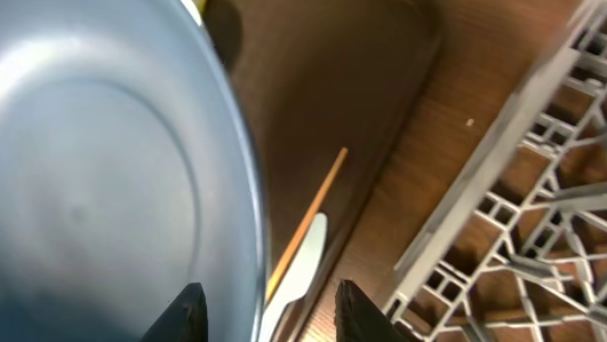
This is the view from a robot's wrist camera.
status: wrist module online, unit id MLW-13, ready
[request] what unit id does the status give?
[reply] MLW-13
[request] Please tell me the depth of the point at (337, 195) as seen from the camera. Report lengths in inches. Reply in plain English.
[reply] It's roughly 12.6 inches from the lens.
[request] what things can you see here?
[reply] a pale round dish, a brown tray, an orange stick, a white utensil, a white rack, black gripper tips
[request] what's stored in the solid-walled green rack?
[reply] the rack isn't green or solid-walled, it's white with an open lattice.
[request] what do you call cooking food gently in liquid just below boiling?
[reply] simmering
[request] In this picture, how far from the camera is the point at (52, 101) in inches? Reply in plain English.
[reply] 5.9 inches, roughly.
[request] depth of the rack at (553, 201)
Report lengths in inches. Reply in plain English.
[reply] It's about 10.5 inches away.
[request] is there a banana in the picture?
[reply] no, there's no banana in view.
